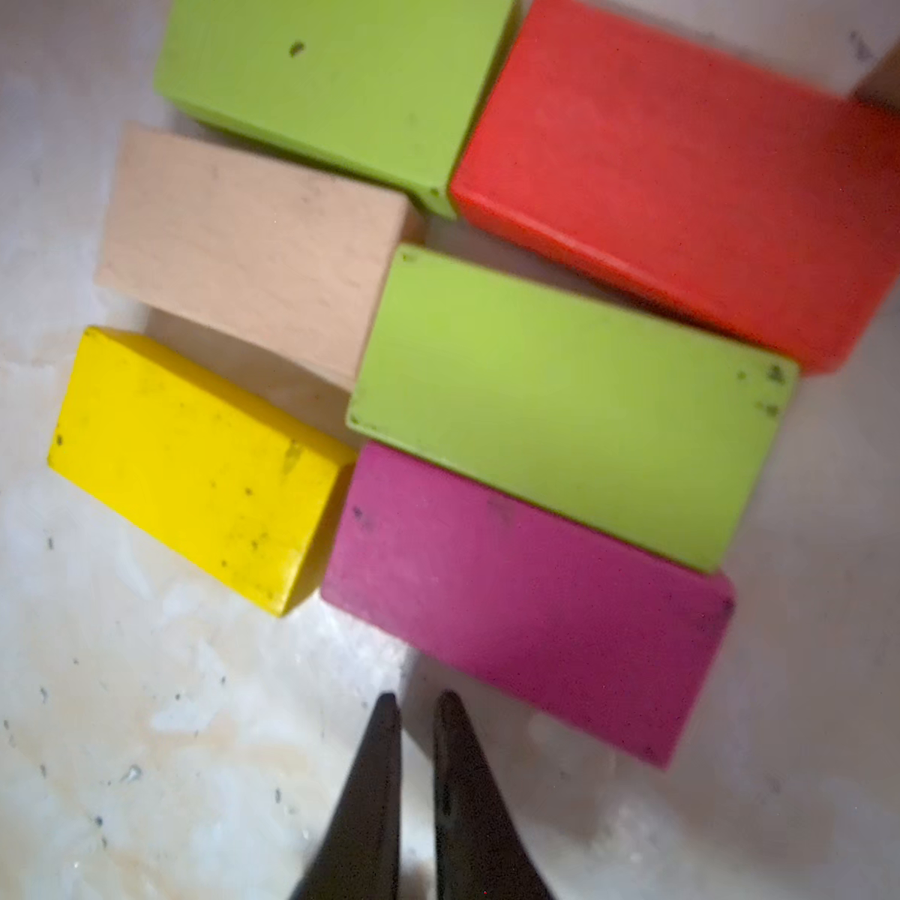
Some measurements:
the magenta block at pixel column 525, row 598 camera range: 81 mm
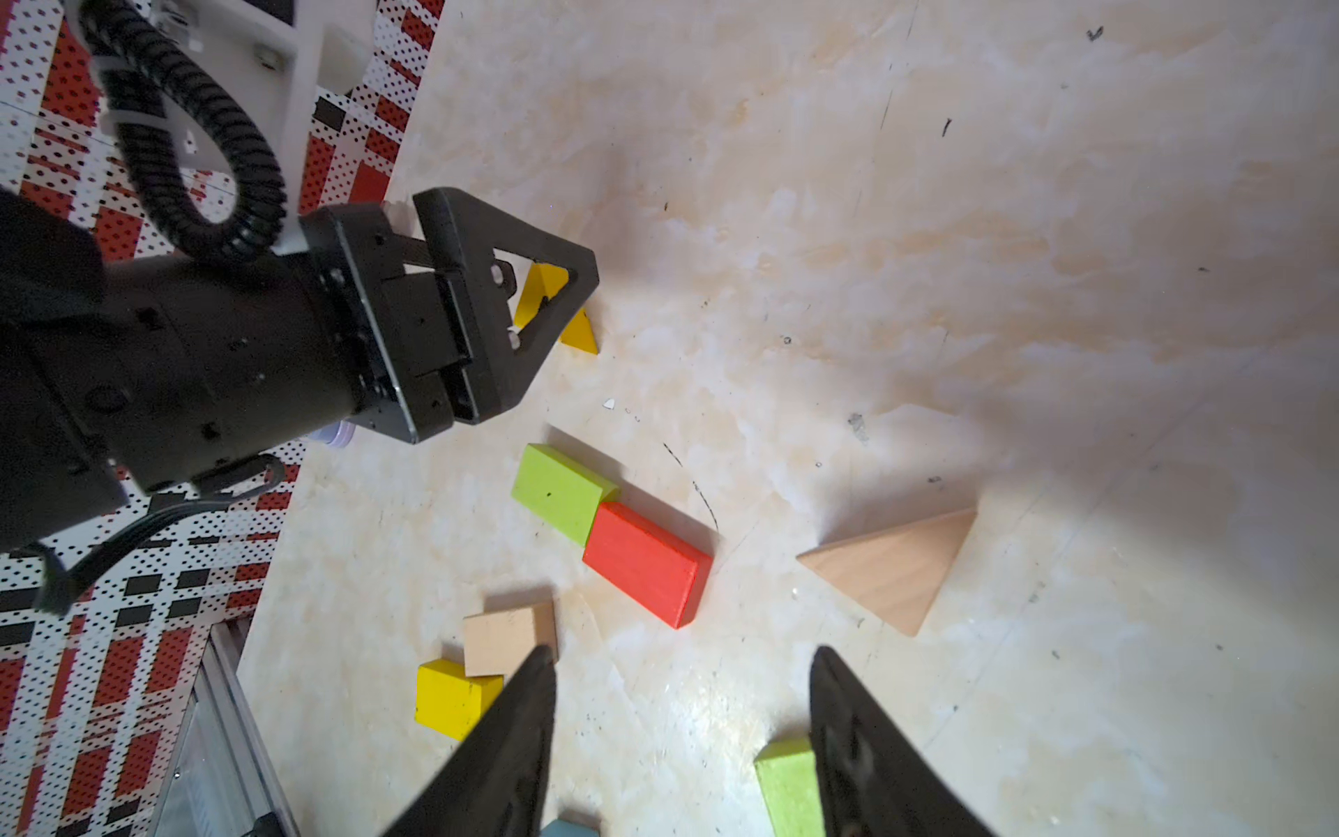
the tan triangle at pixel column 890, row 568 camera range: 146 mm
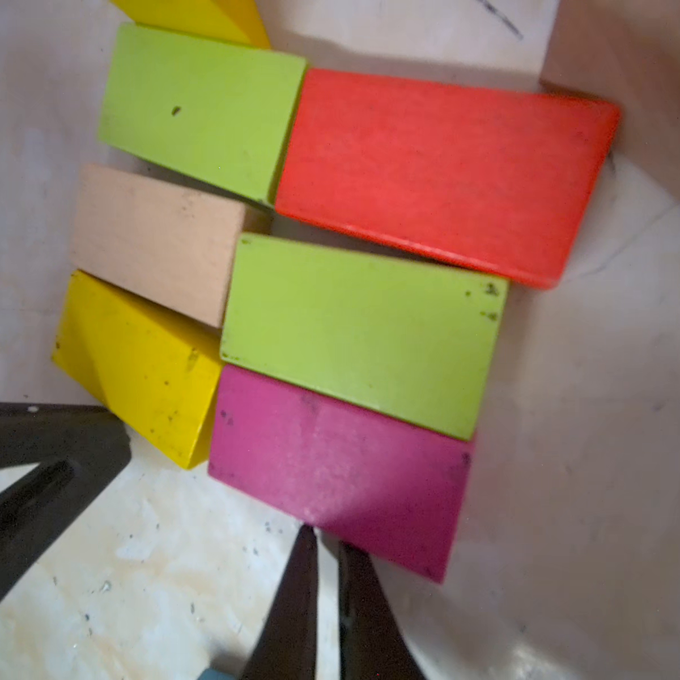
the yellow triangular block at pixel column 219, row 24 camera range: 88 mm
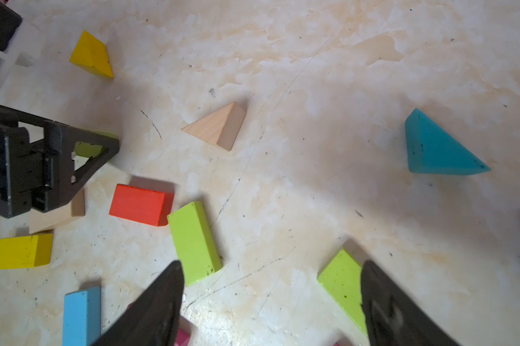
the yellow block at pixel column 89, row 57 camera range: 276 mm
